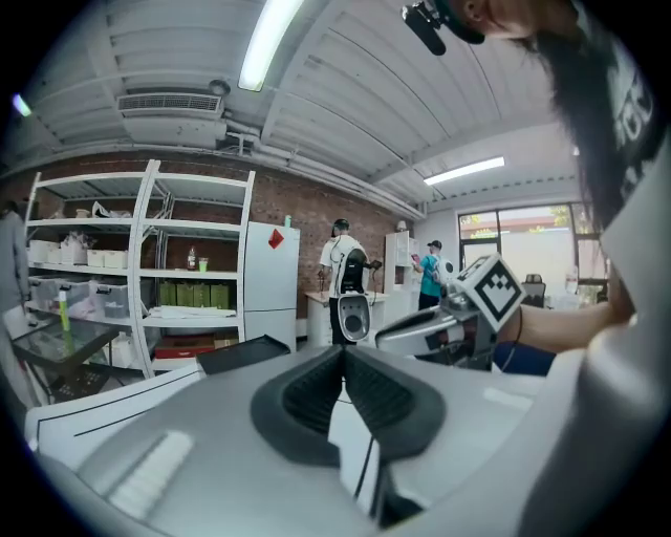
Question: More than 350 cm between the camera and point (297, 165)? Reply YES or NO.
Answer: NO.

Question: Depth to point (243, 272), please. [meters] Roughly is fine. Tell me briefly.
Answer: Relative to the camera, point (243, 272) sits at a depth of 1.36 m.

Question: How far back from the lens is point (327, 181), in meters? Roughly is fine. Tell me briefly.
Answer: Point (327, 181) is at a depth of 2.38 m.

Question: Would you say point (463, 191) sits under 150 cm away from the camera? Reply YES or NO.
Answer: NO.

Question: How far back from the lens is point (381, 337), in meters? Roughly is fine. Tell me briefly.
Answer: In this image, the depth of point (381, 337) is roughly 0.20 m.

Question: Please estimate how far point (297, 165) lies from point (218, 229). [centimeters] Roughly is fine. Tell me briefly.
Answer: The distance from point (297, 165) to point (218, 229) is 142 cm.

